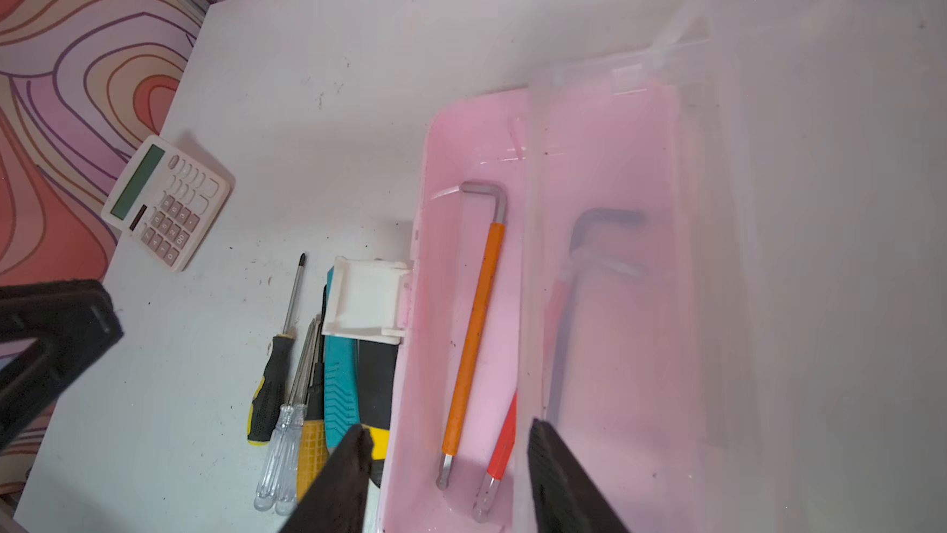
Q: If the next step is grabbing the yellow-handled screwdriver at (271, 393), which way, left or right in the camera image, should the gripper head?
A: left
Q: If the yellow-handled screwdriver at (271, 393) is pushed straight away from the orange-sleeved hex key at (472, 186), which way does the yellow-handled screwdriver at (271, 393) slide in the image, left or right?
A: left
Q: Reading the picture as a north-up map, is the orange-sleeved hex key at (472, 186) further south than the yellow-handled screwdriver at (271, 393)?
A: no
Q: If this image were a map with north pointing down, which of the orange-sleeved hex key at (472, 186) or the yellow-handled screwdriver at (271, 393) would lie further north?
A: the yellow-handled screwdriver
